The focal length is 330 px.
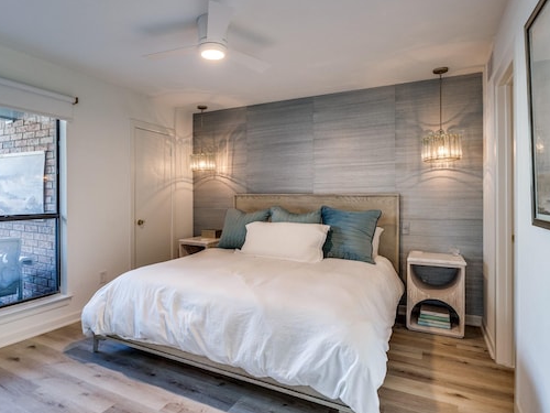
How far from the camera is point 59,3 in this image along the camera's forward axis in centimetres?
199

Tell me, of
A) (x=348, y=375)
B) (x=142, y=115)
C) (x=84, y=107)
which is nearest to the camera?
(x=348, y=375)

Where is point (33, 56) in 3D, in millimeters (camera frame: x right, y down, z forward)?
(-2145, -1328, 2751)

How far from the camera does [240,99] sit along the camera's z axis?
4.09 metres

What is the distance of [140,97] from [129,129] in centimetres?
45

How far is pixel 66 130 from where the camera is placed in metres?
3.05

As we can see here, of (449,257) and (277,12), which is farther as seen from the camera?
(449,257)

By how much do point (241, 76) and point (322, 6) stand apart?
1.36 m

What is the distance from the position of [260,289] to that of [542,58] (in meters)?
1.81

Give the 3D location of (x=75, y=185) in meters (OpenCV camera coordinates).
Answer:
(-1.99, -0.21, 3.14)

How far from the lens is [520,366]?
74.2 inches

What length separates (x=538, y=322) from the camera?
1599 mm

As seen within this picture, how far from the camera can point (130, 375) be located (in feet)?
7.49

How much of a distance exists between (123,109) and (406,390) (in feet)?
12.2

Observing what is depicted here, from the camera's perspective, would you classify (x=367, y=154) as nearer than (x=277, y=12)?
No

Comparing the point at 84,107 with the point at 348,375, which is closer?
the point at 348,375

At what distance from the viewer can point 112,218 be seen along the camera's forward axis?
3.55 meters

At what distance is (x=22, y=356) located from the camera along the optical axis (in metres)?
2.48

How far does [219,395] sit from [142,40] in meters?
2.62

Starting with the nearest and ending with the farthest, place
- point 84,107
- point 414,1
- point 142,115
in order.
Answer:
point 414,1 < point 84,107 < point 142,115

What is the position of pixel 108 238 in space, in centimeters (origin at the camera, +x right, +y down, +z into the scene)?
(-184, 35, 351)

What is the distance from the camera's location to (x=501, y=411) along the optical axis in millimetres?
2013

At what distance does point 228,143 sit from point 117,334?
9.21 feet
